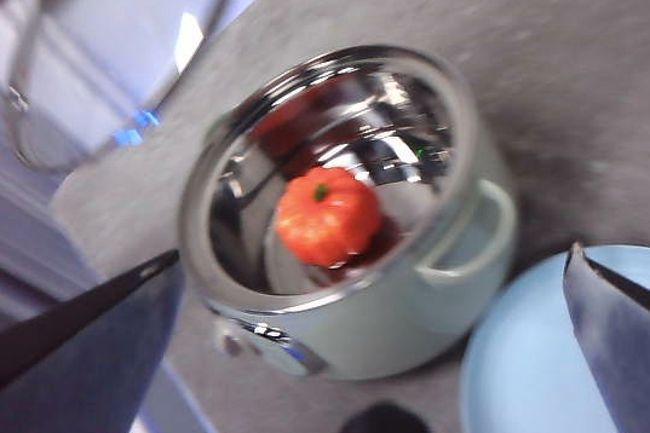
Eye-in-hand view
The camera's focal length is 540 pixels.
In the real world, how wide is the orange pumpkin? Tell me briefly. Maybe 3.1 in.
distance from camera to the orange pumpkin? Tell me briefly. 15.6 in, roughly.
